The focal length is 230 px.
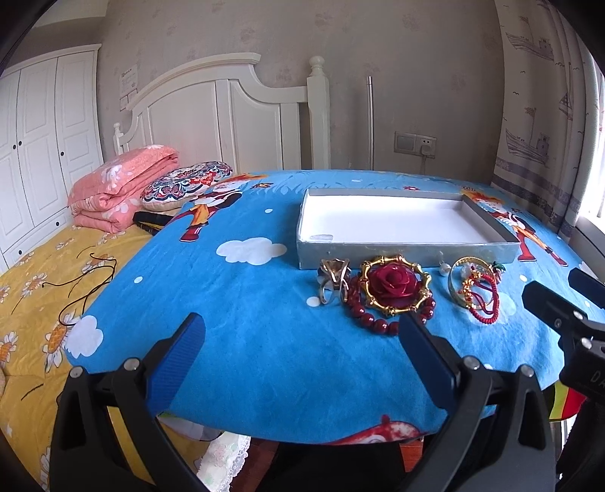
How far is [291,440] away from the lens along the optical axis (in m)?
0.105

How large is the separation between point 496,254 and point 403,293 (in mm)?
163

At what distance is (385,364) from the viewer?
145 mm

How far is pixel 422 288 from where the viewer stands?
185mm

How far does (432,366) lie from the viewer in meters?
0.071

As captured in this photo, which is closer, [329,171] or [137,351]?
[137,351]

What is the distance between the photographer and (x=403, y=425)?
4.07 inches

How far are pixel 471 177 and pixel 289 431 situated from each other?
3.489ft

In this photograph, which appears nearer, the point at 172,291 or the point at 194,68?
the point at 172,291

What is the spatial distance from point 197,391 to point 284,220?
0.266 metres

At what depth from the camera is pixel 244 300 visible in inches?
8.24

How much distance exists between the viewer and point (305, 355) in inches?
6.23

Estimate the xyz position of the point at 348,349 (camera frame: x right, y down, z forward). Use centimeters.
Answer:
(3.4, 7.4, 16.0)

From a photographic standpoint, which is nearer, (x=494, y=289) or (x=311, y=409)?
(x=311, y=409)

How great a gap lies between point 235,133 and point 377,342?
1.062m

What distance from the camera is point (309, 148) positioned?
0.909 meters

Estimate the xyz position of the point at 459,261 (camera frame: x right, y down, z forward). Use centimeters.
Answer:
(16.8, 1.3, 20.7)

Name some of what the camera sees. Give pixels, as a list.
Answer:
- gold bamboo-style bangle [395, 287]
- silver ring [333, 282]
- dark red bead bracelet [373, 320]
